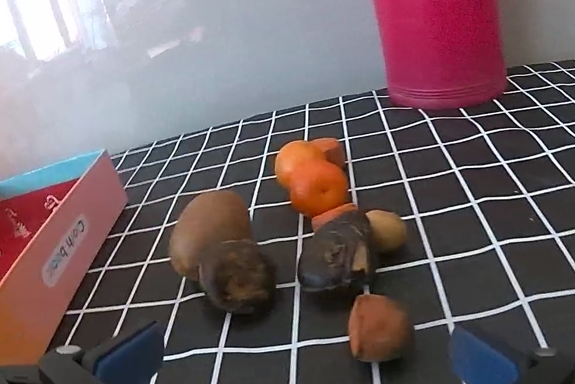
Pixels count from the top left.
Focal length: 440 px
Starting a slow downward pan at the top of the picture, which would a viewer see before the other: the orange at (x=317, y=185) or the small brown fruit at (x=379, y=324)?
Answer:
the orange
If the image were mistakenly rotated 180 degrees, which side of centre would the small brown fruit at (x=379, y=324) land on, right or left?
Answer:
left
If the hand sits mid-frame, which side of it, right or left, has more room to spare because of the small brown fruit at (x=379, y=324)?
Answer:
left
